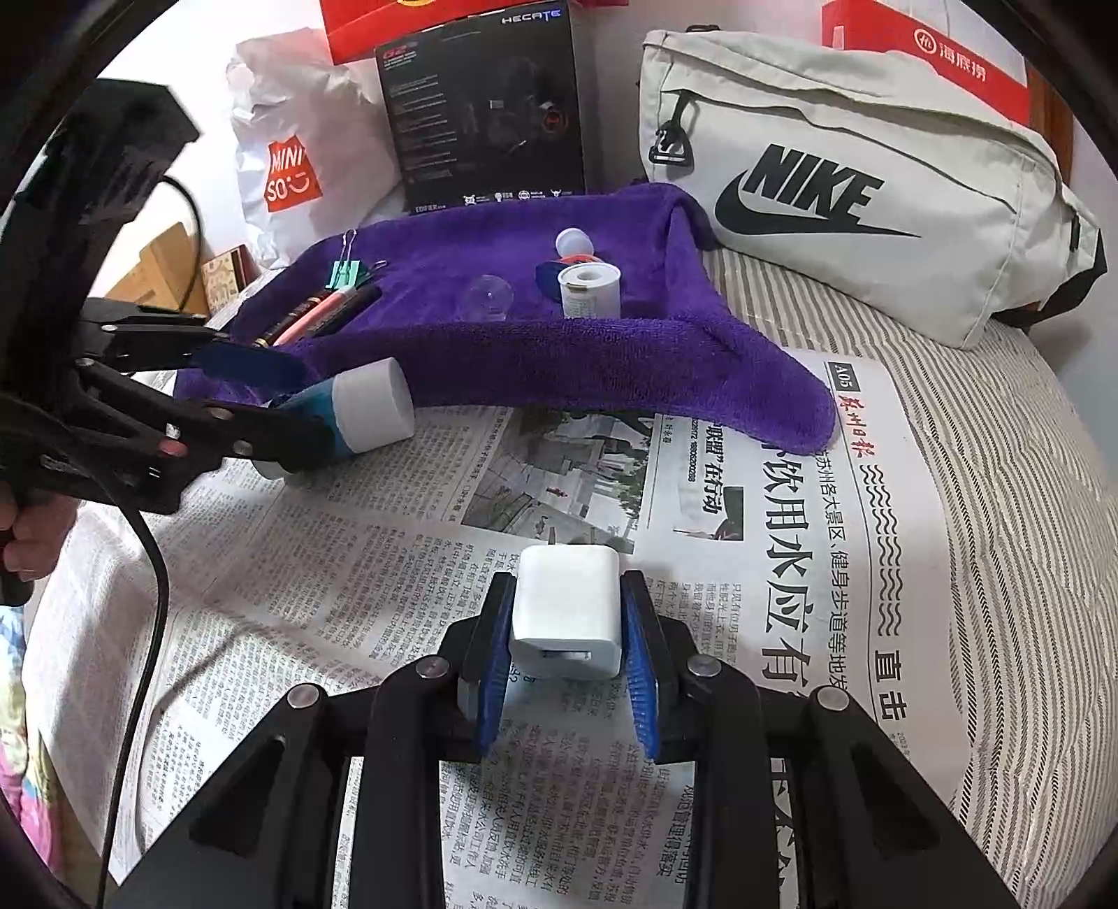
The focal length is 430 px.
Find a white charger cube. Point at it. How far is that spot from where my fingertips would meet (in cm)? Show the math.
Where the fingertips would meet: at (571, 594), depth: about 12.9 cm
White charger cube: at (567, 612), depth: about 9.9 cm
Forward = object depth - fingertip depth = 9.9 - 12.9 = -3.0 cm
Right of the fingertips: about -0.1 cm
Down from the fingertips: about -0.4 cm
Straight-line distance = sqrt(forward^2 + right^2 + down^2) = sqrt((-3.0)^2 + (-0.1)^2 + (-0.4)^2) = 3.0 cm
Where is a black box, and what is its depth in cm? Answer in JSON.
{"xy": [483, 112], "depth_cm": 30.6}
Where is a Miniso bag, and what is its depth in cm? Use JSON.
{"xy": [287, 168], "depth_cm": 29.2}
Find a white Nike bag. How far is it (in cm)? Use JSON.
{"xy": [860, 203], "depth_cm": 18.3}
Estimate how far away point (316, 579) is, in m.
0.14
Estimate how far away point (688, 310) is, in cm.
15.1
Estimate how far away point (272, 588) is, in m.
0.13
